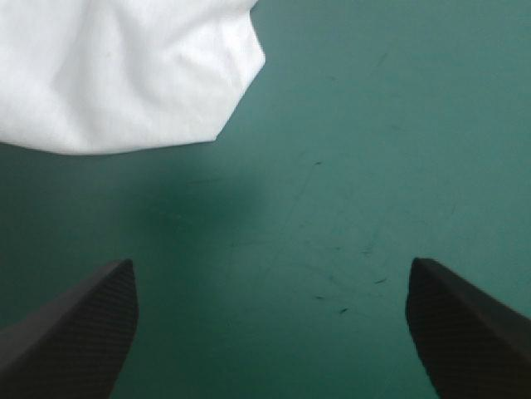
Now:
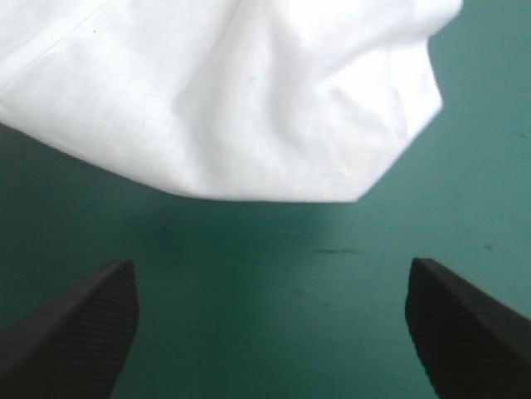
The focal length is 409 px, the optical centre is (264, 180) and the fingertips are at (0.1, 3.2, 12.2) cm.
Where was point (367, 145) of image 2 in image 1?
[213, 95]
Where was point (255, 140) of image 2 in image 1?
[121, 102]
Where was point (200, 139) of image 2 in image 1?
[76, 107]
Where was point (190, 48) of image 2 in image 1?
[56, 38]
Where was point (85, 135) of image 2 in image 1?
out of view
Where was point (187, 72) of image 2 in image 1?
[57, 57]
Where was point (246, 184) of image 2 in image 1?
[120, 136]
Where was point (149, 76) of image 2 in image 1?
[27, 63]
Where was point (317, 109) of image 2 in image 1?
[166, 72]
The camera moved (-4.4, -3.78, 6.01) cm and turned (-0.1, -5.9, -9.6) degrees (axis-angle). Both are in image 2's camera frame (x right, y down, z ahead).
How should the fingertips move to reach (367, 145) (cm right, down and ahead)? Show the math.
Same point in image 1: (213, 95)
Lens distortion: small
Without the rotation = (213, 95) rotated by (0.1, 5.9, 9.6) degrees = (270, 91)
Disparity in x = 270 - 367 = -97 px
Pixels from centre = 270 - 264 = 6 px
Depth = (focal length × move right - pixels from centre × move ahead) / disparity = (409 × (-4.4) - 6 × 6.01) / (-97) = (-1799.6 - 36.06) / (-97) = -1835.66 / (-97) = 18.9 cm
Right of the camera = (x - centre x) × depth / focal length = (367 - 264) × 18.9 / 409 = 4.8 cm
Down from the camera = (y - centre y) × depth / focal length = (145 - 180) × 18.9 / 409 = -1.6 cm
From the fingertips = (right, down, depth) - fingertips = (4.8, -1.6, 18.9) - (0.1, 3.2, 12.2) = (4.7, -4.8, 6.7) cm
Between the fingers? no
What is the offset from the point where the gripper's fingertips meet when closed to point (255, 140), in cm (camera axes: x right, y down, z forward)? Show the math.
Same point in image 1: (121, 102)
Lens distortion: small
Without the rotation = (121, 102) rotated by (0.1, 5.9, 9.6) degrees = (181, 85)
Disparity in x = 181 - 255 = -74 px
Pixels from centre = 181 - 264 = -83 px
Depth = (focal length × move right - pixels from centre × move ahead) / disparity = (409 × (-4.4) - (-83) × 6.01) / (-74) = (-1799.6 - (-498.83)) / (-74) = -1300.77 / (-74) = 17.6 cm
Right of the camera = (x - centre x) × depth / focal length = (255 - 264) × 17.6 / 409 = -0.4 cm
Down from the camera = (y - centre y) × depth / focal length = (140 - 180) × 17.6 / 409 = -1.7 cm
From the fingertips = (right, down, depth) - fingertips = (-0.4, -1.7, 17.6) - (0.1, 3.2, 12.2) = (-0.5, -4.9, 5.4) cm
Between the fingers? no
